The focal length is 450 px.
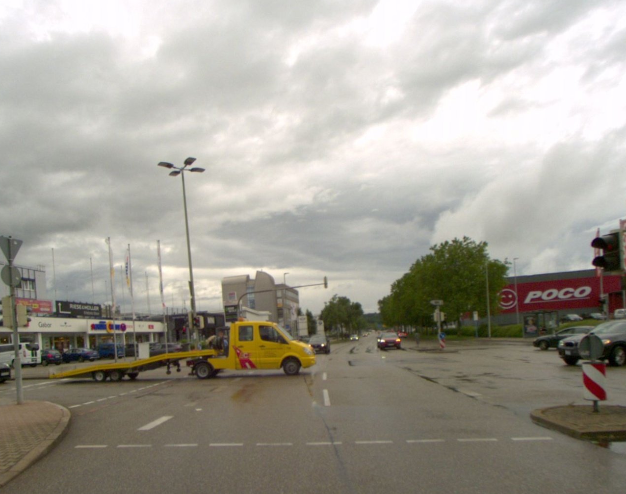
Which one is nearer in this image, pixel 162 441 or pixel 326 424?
pixel 162 441

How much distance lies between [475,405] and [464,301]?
54100 millimetres

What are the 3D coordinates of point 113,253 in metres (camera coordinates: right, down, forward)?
(-15.49, 0.44, 33.54)

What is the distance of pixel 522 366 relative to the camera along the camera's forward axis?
17585mm

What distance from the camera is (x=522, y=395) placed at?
412 inches

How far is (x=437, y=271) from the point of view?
65251 millimetres

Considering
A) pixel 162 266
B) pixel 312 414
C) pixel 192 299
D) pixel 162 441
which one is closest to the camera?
pixel 162 441

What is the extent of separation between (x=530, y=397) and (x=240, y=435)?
22.5ft

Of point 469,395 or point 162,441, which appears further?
point 469,395

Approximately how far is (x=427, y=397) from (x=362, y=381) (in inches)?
168

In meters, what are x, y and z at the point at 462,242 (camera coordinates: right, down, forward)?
(20.00, 0.07, 66.04)

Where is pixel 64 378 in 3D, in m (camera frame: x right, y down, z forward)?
(-11.02, 5.67, 17.82)

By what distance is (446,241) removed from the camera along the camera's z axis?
66.7 metres

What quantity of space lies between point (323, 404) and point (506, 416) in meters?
3.90

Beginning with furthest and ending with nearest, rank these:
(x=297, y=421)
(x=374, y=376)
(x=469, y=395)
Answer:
1. (x=374, y=376)
2. (x=469, y=395)
3. (x=297, y=421)

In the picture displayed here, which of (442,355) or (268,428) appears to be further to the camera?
(442,355)

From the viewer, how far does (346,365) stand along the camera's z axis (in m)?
21.6

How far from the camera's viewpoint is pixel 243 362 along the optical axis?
17555 millimetres

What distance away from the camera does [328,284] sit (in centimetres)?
3506

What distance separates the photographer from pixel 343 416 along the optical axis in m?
8.50

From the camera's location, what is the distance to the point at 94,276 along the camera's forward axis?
50.5 m

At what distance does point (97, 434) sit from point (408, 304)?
77993 millimetres

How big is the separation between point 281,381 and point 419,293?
54355mm
